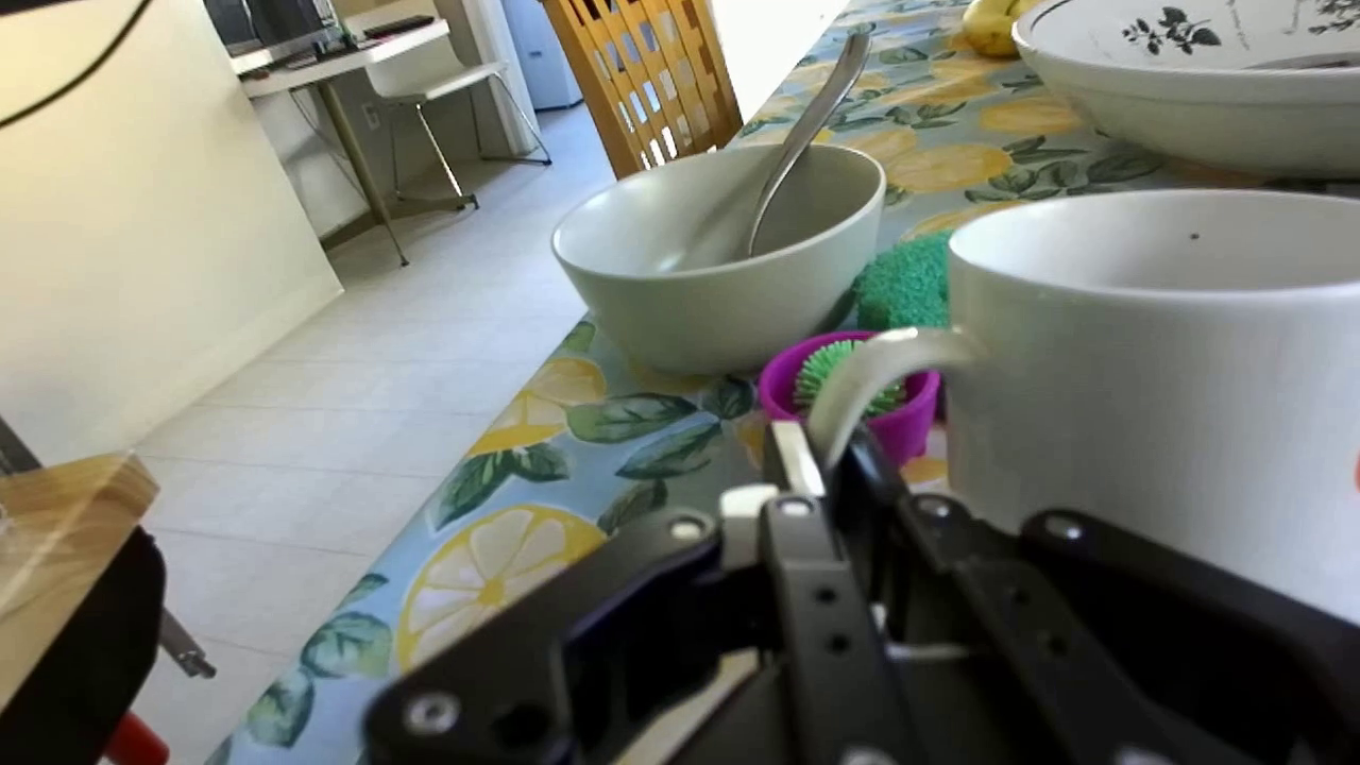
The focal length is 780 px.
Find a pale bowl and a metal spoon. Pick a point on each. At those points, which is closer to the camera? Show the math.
Pale bowl: pixel (700, 309), depth ≈ 29.1 cm
Metal spoon: pixel (803, 132), depth ≈ 37.5 cm
Depths: 29.1 < 37.5
Closer: pale bowl
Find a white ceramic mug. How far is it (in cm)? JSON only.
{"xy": [1148, 415], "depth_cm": 12.0}
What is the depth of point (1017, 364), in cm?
13.4
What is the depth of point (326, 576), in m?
1.48
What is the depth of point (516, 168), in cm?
376.5
